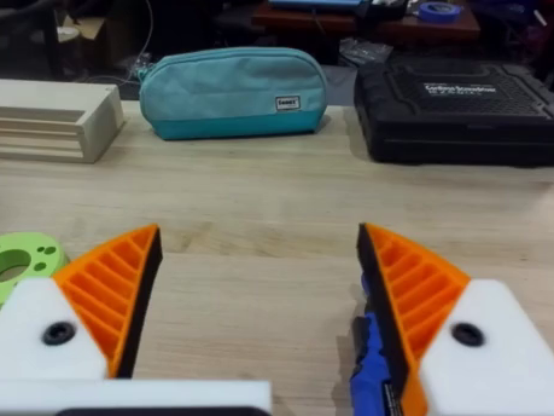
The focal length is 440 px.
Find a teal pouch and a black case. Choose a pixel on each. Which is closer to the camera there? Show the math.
Teal pouch: at (233, 92), depth ≈ 54.5 cm
Black case: at (466, 109), depth ≈ 49.3 cm
Comparison: 49.3 < 54.5
Answer: black case
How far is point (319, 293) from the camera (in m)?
0.370
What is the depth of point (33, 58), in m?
1.143
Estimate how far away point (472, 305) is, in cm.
12.8
